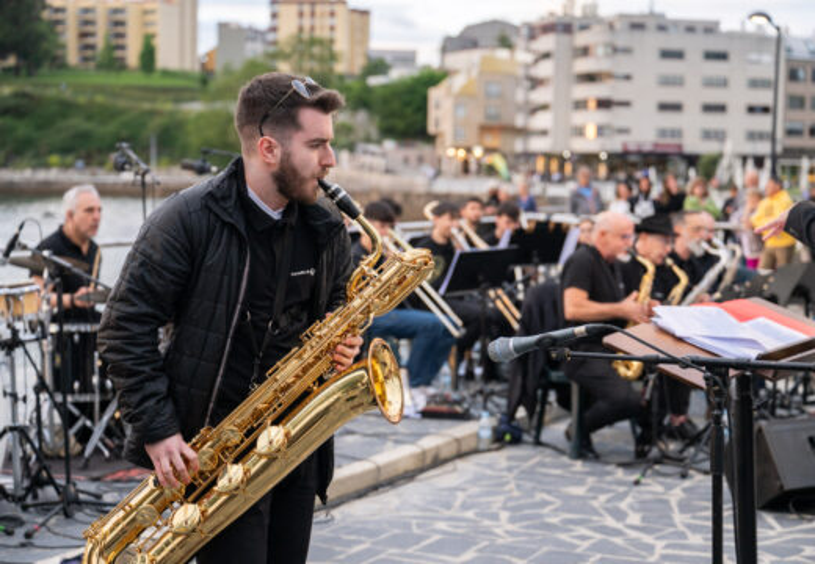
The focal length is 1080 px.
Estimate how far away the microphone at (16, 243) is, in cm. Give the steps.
Edges: (27, 219), (2, 260)
Real size parallel to the image plane ≈ 27.6 cm
Size in the image = √((27 - 2)² + (260 - 219)²) = 48 px
Depth = focal length · real size / size in the image = 1080 · 27.6 / 48 = 621.0 cm
